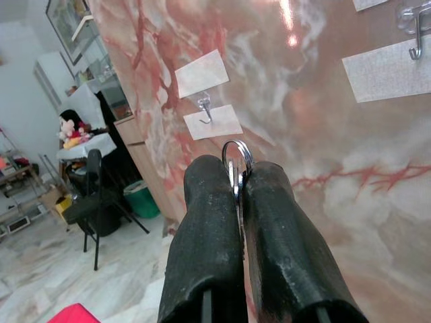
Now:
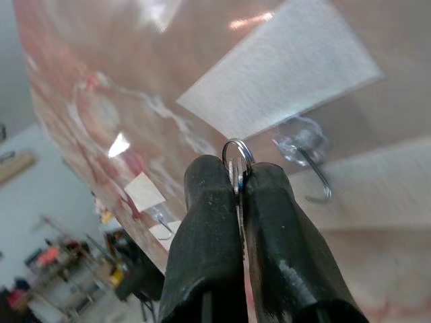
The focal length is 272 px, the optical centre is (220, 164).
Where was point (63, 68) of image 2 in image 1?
out of view
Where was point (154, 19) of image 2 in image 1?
out of view
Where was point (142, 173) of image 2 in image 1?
[214, 51]
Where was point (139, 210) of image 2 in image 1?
[179, 98]
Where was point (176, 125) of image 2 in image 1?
out of view
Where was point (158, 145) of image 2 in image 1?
[259, 17]
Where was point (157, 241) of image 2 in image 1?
[181, 134]
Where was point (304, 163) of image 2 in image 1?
[412, 31]
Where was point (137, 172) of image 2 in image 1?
[207, 50]
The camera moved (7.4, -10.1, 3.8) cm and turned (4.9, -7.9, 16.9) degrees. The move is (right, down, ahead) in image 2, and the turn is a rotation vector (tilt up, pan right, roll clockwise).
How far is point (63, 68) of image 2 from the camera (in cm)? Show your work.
Match in image 1: out of view, so can't triangulate
Depth by eye ~ 22.8 cm
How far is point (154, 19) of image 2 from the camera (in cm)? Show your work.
Match in image 1: out of view, so can't triangulate
Depth by eye ~ 12.6 cm
